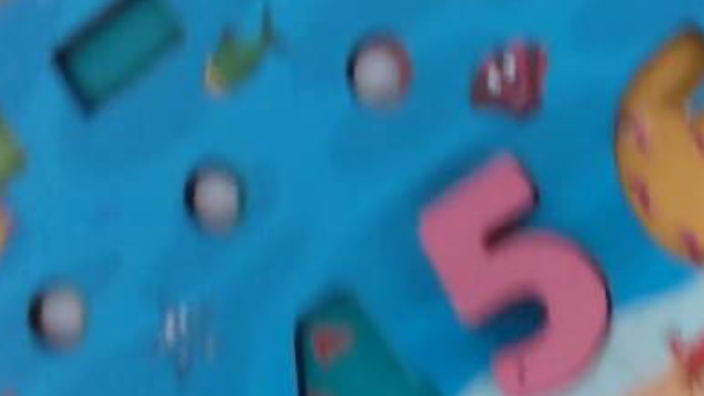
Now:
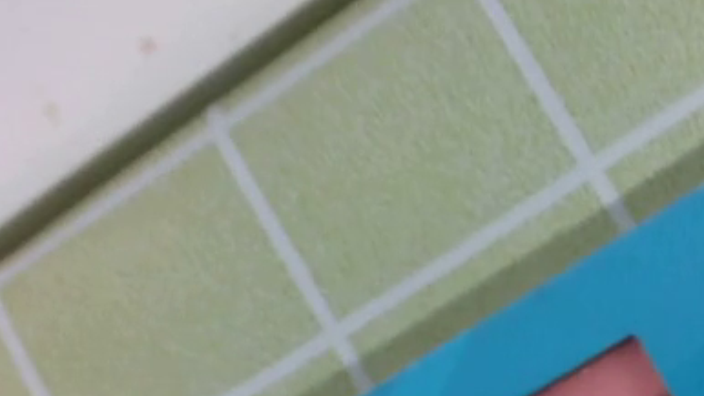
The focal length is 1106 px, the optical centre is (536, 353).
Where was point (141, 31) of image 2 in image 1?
out of view
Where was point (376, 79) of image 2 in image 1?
out of view
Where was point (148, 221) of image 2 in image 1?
out of view
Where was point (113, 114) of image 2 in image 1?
out of view
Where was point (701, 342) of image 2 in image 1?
out of view
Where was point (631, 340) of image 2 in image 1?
out of view
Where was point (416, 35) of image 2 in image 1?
out of view
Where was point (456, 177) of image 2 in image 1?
out of view
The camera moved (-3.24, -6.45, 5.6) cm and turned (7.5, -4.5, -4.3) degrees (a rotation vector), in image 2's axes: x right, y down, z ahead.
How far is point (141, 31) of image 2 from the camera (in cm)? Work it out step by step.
Same point in image 1: out of view, so can't triangulate
Estimated depth ≈ 19.2 cm
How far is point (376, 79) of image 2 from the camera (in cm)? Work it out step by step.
Same point in image 1: out of view, so can't triangulate
Estimated depth ≈ 19.3 cm
